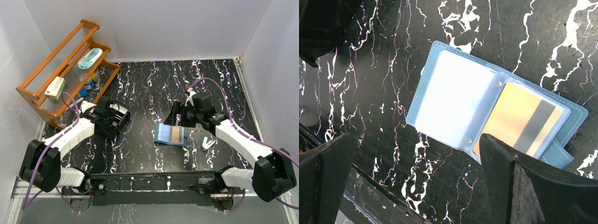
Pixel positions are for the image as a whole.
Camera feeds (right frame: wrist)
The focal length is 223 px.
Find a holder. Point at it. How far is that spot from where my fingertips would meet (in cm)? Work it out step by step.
Where the fingertips would meet: pixel (416, 137), depth ≈ 14.9 cm
Holder: pixel (451, 96), depth ≈ 23.3 cm
Ahead = object depth − fingertip depth = 23.3 − 14.9 = 8.4 cm
Right of the fingertips ≈ 3.2 cm
Down from the fingertips ≈ -3.3 cm
Distance = √(ahead² + right² + down²) = √(8.4² + 3.2² + (-3.3)²) = 9.6 cm
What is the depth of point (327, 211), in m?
0.107
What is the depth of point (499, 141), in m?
0.123
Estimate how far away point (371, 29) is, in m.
0.316
